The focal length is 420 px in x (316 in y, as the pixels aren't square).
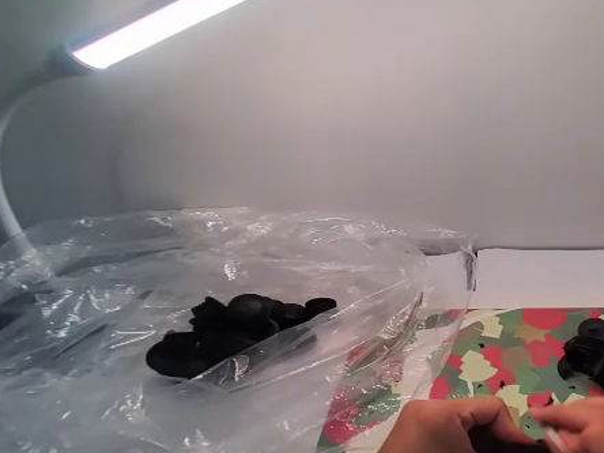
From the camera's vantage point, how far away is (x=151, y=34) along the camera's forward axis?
319 millimetres

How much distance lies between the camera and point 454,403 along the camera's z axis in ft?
0.752

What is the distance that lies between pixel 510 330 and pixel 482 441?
0.196 meters

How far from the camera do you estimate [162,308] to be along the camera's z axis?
1.692ft

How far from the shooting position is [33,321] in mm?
494

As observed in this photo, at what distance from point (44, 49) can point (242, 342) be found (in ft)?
1.054

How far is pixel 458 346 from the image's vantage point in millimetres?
390

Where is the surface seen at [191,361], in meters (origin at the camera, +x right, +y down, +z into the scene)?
(-0.093, 0.165, 0.443)

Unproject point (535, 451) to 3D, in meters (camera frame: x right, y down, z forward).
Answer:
(0.129, 0.178, 0.211)

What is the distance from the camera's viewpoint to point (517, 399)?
0.317m

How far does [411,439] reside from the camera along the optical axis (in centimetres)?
21.9

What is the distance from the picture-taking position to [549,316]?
15.26 inches

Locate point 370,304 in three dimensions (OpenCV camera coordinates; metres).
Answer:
(0.063, 0.101, 0.416)

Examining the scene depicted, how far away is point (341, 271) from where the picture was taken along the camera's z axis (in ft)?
1.407
